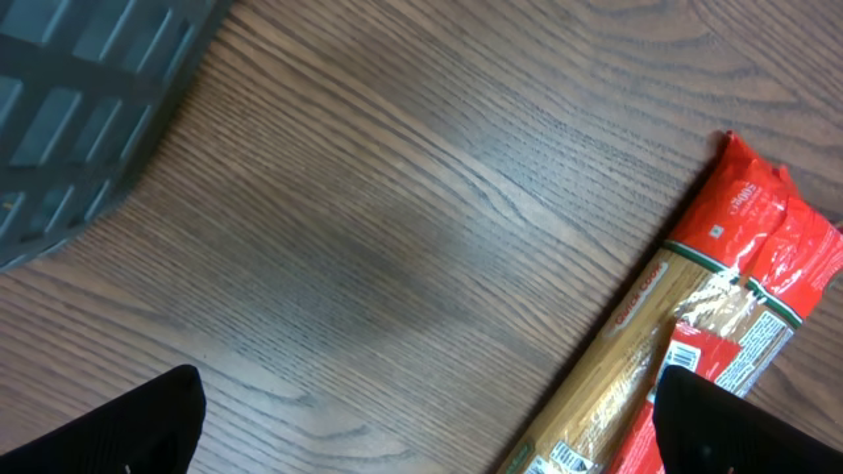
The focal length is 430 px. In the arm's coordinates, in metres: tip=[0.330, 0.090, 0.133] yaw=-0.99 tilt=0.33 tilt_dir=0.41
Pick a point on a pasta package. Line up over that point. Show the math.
Pasta package: pixel (742, 269)
Where the gripper would land: (407, 264)
Offset right in the picture ≈ 0.165 m
Offset up in the picture ≈ 0.005 m
Picture right, in the arm's axes = (cos(yaw), sin(yaw)) = (cos(-0.99), sin(-0.99)) = (0.549, -0.836)
Picture up, in the arm's axes = (-sin(yaw), cos(yaw)) = (0.836, 0.549)
Move = offset right * picture right + offset up * picture up = 0.165 * (0.549, -0.836) + 0.005 * (0.836, 0.549) = (0.095, -0.135) m
Target = tip + move = (0.330, 0.090) + (0.095, -0.135) = (0.425, -0.045) m
Length of the move = sqrt(0.095^2 + (-0.135)^2) = 0.165 m
Lined up to begin with (within 0.02 m)? 0.165 >= 0.02, so no
